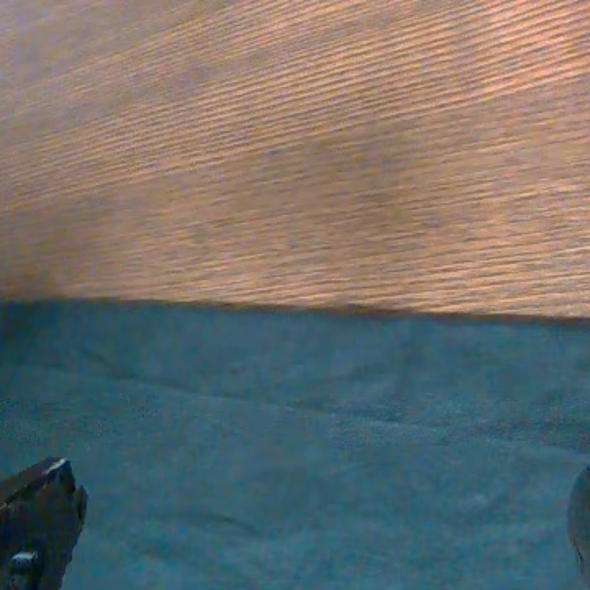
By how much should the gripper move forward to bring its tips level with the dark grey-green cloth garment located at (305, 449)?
0.089 m
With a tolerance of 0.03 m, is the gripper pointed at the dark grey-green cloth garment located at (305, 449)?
no
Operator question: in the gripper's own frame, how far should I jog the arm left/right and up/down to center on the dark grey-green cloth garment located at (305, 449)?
0.008 m to the left / 0.068 m down
